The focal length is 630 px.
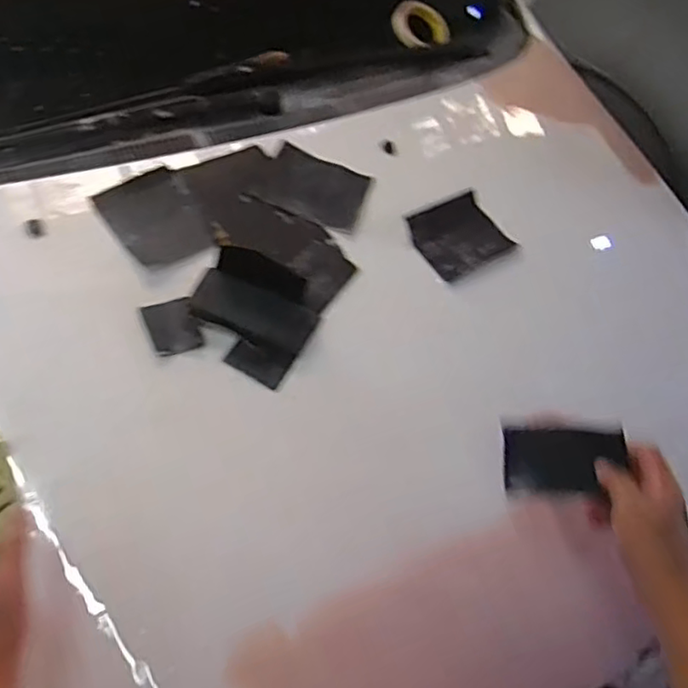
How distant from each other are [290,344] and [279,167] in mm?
289

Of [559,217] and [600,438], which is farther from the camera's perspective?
[559,217]

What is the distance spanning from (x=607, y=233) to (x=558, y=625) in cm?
71.5

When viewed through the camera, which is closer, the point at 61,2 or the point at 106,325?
the point at 106,325

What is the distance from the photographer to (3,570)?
1.604 ft

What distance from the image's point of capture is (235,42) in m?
1.003

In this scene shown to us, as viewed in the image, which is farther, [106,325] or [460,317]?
[460,317]

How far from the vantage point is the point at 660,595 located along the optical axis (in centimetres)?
51.2

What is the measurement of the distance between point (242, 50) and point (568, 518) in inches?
32.70

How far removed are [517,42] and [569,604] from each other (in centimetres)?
104.3

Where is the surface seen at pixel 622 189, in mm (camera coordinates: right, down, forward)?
(480, -266, 1101)

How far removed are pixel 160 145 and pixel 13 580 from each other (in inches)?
23.59

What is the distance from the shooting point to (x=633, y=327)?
1.151 meters

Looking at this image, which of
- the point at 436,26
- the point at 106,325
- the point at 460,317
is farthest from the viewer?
the point at 436,26

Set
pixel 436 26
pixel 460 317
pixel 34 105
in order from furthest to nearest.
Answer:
pixel 436 26 → pixel 34 105 → pixel 460 317

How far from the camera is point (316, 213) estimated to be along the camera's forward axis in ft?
2.763

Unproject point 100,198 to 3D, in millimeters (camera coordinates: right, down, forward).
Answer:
(-309, -184, 792)

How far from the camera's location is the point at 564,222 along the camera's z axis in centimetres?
116.3

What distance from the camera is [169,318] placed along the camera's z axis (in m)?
0.706

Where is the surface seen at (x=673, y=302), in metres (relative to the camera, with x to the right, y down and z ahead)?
(0.570, -0.072, 1.111)

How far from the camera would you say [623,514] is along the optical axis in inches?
21.47

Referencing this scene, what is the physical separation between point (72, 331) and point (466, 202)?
21.88 inches

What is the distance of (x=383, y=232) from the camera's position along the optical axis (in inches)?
33.21
